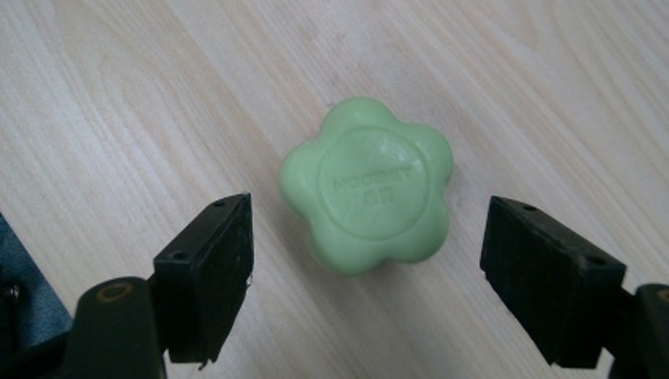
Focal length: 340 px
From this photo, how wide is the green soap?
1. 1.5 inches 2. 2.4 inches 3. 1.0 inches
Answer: 2
